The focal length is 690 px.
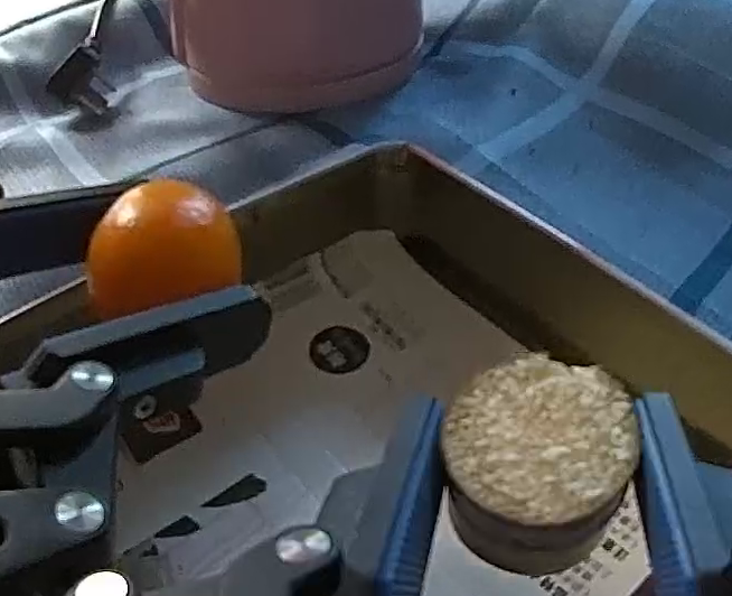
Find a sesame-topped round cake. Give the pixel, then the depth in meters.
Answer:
[538,444], 0.107 meters

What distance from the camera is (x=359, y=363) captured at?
0.691 ft

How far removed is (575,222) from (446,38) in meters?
0.174

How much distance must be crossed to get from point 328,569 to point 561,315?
0.132 meters

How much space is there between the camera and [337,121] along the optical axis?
32.3cm

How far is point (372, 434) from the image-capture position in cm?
19.2

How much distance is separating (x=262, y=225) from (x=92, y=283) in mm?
73

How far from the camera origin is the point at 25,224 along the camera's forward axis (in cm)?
14.2

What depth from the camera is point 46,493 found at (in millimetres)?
88

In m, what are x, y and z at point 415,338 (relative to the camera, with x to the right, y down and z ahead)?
(0.016, 0.013, 0.216)

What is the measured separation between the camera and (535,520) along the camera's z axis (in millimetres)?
98

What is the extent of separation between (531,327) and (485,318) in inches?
0.65

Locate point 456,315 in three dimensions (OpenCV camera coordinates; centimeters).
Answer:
(2.9, 0.6, 22.2)

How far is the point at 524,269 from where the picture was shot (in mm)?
198

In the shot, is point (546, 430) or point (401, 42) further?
point (401, 42)

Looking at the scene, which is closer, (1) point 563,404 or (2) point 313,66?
(1) point 563,404

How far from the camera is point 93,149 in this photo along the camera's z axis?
0.311m

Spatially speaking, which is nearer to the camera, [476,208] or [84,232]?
[84,232]
